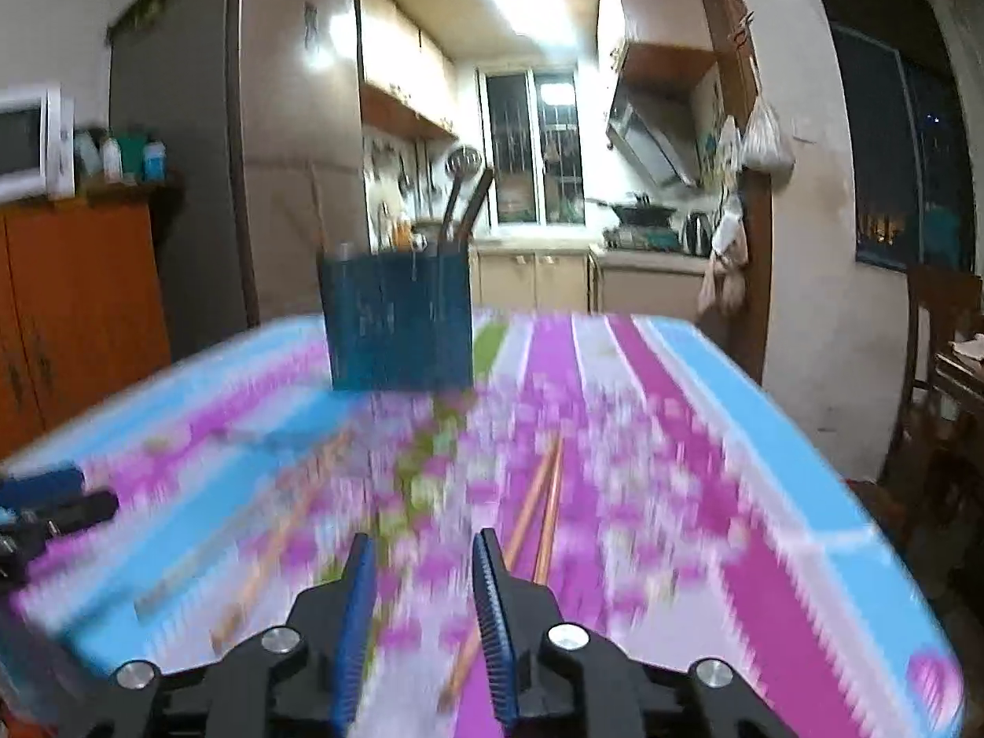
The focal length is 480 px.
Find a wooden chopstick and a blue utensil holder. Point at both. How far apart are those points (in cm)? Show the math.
Wooden chopstick: pixel (551, 460), depth: about 32.6 cm
Blue utensil holder: pixel (398, 311), depth: about 43.0 cm
Gap in the image plane: about 17.1 cm
Depth gap = 43.0 - 32.6 = 10.4 cm
Distance = sqrt(gap in the image plane^2 + depth gap^2) = sqrt(17.1^2 + 10.4^2) = 20.0 cm
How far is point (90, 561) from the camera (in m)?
0.242
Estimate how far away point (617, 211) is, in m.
2.146
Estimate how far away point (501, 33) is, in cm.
235.2
